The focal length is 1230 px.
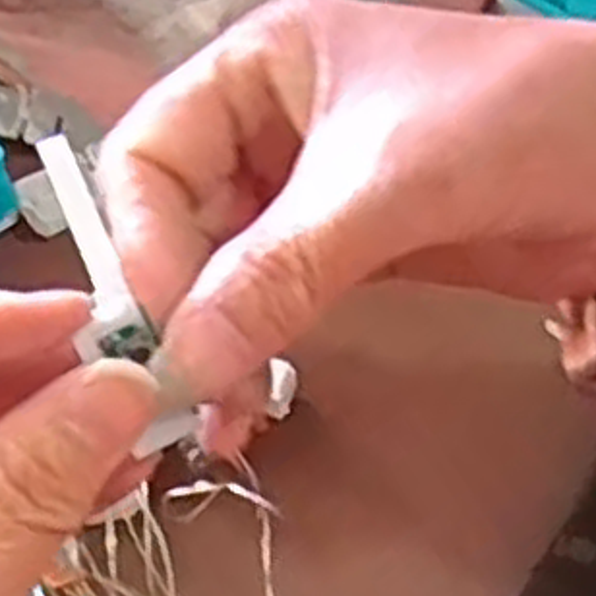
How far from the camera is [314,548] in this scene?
13.95 inches

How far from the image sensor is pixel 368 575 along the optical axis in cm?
35.2

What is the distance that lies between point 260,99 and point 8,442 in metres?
0.078

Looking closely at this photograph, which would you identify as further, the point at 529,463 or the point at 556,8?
the point at 556,8

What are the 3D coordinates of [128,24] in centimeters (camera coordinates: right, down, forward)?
(-6.1, -9.9, 44.8)

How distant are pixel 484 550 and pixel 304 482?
0.056 meters

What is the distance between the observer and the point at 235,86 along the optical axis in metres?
0.229

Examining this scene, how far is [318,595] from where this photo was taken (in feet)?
1.140

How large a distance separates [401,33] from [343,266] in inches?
1.90

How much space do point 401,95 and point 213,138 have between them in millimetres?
38

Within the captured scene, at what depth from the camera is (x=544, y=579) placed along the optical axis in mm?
1115

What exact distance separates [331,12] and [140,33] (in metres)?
0.222

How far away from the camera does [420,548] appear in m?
0.357

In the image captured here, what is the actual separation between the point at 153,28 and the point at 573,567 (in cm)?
82.2

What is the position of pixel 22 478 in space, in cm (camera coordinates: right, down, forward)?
(-4.3, 2.8, 19.6)

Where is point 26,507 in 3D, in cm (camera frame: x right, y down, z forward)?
(-4.2, 3.3, 19.5)

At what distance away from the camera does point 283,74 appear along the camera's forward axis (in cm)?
22.6

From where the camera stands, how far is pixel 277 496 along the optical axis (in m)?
0.362

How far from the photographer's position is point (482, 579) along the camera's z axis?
13.93 inches
